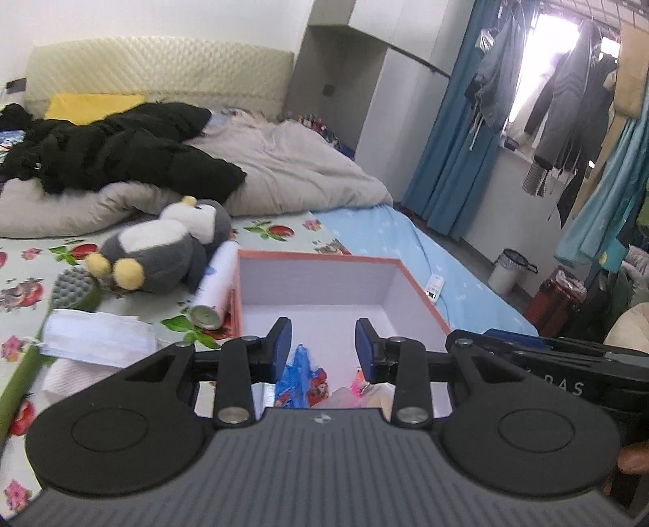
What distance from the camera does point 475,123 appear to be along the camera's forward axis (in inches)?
68.44

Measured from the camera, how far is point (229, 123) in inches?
44.84

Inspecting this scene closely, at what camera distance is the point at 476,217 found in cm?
230.7

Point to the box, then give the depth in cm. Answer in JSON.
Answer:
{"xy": [422, 302], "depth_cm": 50.2}

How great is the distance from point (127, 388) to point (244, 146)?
1.083 metres

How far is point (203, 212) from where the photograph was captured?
0.576 m

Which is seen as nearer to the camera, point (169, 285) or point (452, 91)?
point (169, 285)

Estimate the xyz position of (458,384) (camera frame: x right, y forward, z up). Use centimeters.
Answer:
(4.0, 7.9, -3.9)

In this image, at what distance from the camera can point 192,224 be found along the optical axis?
548 mm

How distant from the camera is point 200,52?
147.5 cm

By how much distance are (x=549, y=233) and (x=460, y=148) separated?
3.181 feet

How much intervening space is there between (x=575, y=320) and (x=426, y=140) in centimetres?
183.6

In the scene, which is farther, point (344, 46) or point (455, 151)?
point (455, 151)

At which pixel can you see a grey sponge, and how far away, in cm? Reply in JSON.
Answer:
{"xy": [72, 286], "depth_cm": 38.2}

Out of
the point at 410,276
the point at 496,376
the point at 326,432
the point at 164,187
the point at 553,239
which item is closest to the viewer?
the point at 326,432

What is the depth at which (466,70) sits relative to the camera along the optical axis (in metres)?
1.923

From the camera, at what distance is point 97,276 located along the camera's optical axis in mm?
424

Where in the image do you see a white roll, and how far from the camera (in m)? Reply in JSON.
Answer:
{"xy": [215, 292], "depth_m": 0.477}

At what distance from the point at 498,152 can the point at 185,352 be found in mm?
2544

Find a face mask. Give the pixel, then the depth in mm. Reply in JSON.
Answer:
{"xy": [97, 336], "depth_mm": 321}

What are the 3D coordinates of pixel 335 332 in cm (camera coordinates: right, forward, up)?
(2.0, 54.1, -14.2)

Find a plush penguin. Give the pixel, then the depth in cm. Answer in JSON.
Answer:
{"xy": [162, 251], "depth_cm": 44.7}
